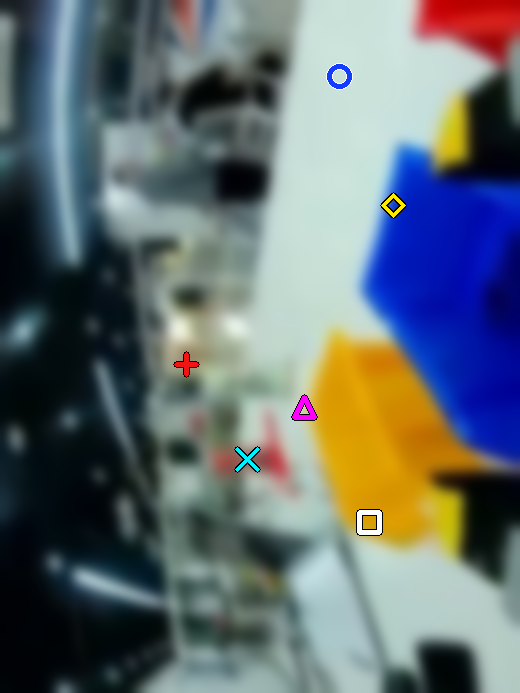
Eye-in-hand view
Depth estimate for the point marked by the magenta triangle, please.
61.4 cm.
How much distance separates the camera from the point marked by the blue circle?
38.1 cm.
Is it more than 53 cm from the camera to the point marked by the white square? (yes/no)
No.
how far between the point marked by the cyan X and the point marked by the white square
67.4 cm.
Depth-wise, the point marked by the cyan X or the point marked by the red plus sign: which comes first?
The point marked by the cyan X.
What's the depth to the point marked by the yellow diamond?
19.2 cm.
